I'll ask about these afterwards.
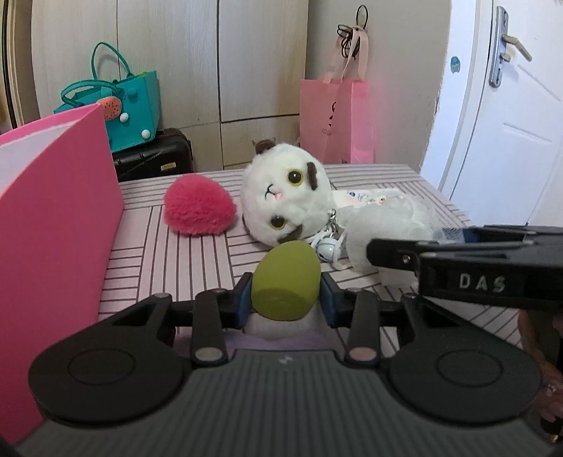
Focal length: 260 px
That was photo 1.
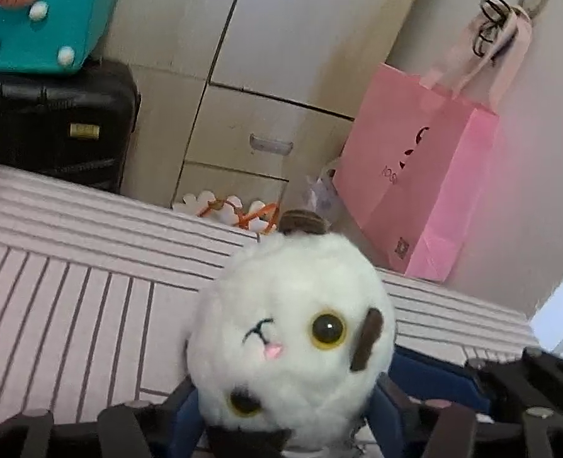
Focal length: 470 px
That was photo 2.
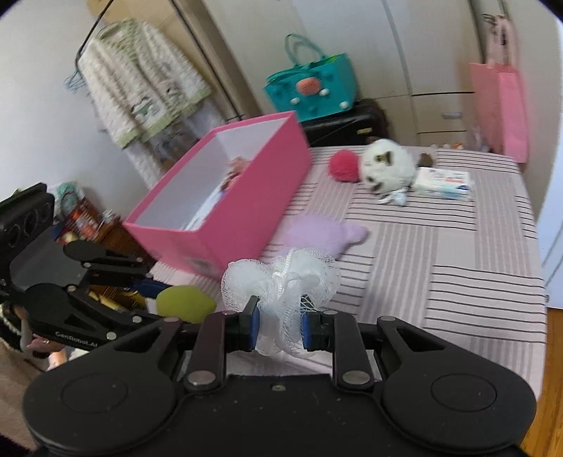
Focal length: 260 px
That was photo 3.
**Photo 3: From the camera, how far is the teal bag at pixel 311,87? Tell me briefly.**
The camera is 80.4 cm from the teal bag at pixel 311,87.

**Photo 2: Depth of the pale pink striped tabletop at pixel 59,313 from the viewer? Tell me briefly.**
Approximately 17.7 cm.

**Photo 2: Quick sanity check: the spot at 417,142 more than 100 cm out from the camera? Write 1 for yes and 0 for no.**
0

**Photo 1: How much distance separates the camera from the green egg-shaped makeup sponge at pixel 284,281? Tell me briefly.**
It's roughly 13.1 cm from the lens.

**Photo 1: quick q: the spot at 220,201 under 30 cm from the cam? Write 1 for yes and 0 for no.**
1

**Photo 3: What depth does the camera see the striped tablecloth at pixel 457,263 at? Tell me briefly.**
That's 24.2 cm.

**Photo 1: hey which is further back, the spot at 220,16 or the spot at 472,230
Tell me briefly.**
It would be the spot at 220,16.

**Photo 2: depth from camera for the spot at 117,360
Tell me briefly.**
Looks like 17.1 cm.

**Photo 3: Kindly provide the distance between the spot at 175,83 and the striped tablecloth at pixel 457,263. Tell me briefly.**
Approximately 138.2 cm.

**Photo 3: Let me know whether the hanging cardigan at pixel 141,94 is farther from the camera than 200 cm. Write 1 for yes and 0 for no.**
0

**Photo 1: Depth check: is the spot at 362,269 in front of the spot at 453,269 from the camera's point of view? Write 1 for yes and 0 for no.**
0

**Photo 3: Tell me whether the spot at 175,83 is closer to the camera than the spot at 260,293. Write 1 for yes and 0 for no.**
0

